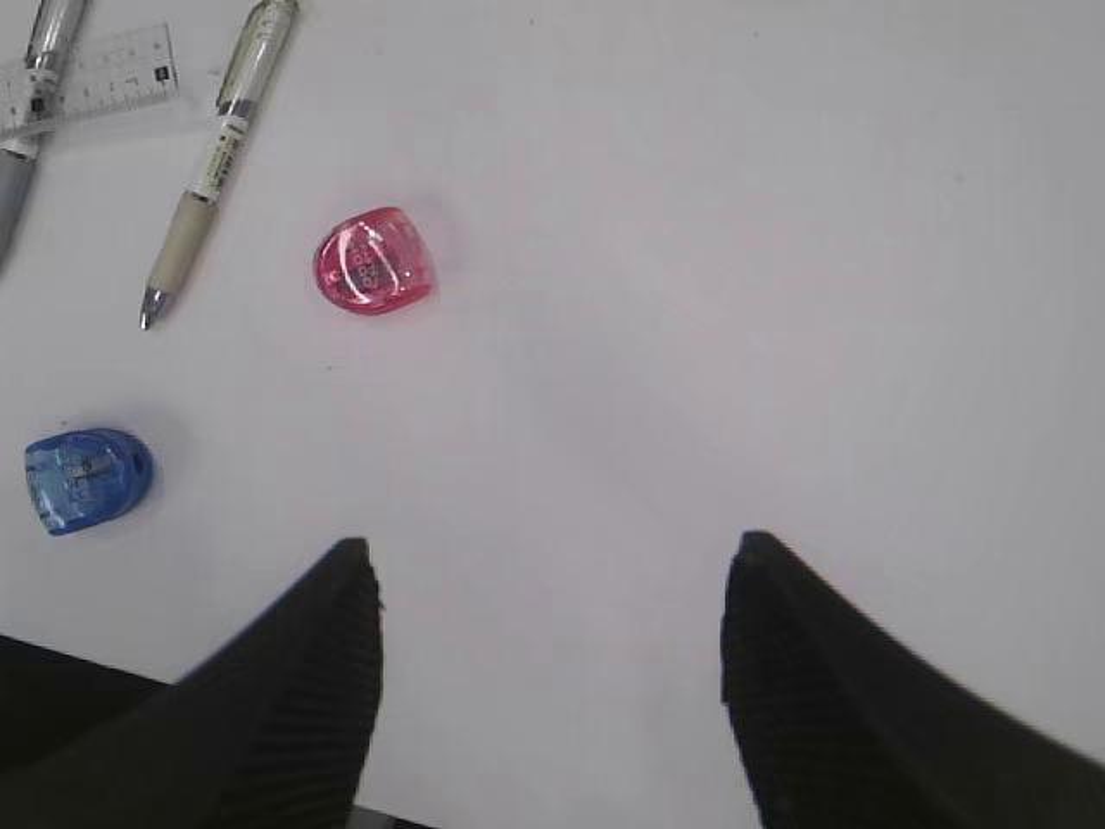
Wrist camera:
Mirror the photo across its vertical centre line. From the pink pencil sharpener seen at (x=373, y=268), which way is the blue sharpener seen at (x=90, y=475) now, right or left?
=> right
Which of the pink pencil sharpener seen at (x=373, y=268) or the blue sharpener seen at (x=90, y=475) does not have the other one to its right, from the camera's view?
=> the pink pencil sharpener
